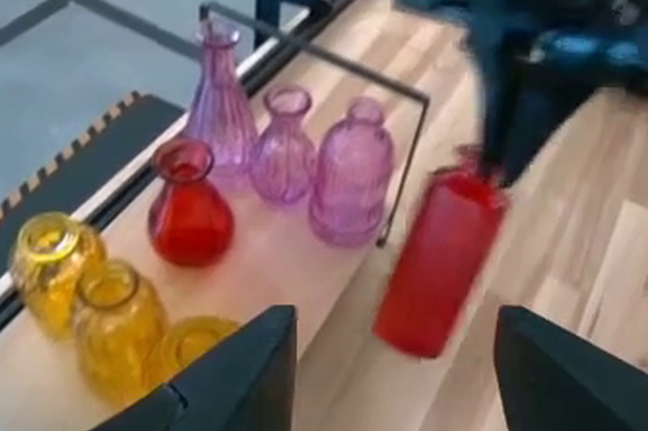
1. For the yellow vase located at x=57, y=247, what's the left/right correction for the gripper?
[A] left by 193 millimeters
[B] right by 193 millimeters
A
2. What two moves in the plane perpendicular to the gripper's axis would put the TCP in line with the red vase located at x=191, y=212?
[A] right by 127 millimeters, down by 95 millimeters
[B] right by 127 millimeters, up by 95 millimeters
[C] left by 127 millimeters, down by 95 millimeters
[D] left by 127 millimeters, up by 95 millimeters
C
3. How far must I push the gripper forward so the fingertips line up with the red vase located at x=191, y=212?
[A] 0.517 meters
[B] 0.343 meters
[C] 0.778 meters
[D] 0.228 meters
B
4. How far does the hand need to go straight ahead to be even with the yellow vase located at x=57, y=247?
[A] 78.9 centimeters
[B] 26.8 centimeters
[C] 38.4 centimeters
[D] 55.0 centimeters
B
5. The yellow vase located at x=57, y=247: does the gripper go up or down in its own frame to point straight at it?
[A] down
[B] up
A
